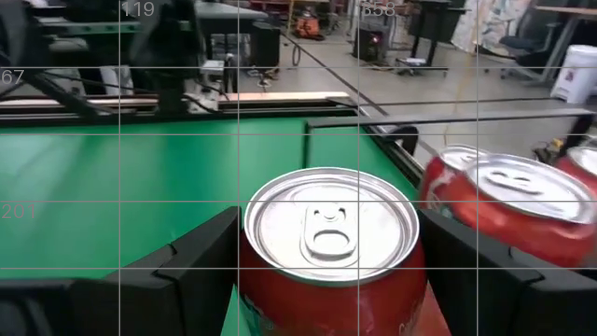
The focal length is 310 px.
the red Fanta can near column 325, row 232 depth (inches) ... 4
